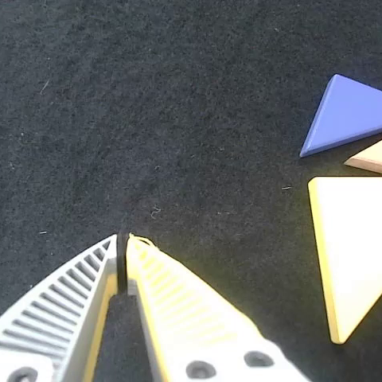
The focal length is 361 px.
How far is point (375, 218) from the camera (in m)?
0.147
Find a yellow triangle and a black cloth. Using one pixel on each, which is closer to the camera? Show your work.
Yellow triangle: at (355, 247), depth ≈ 14.3 cm
Black cloth: at (53, 119), depth ≈ 17.6 cm
Depths: 14.3 < 17.6
Answer: yellow triangle
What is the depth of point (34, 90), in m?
0.182
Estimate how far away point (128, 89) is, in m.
0.182
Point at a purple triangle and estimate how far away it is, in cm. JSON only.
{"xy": [355, 111], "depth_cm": 16.6}
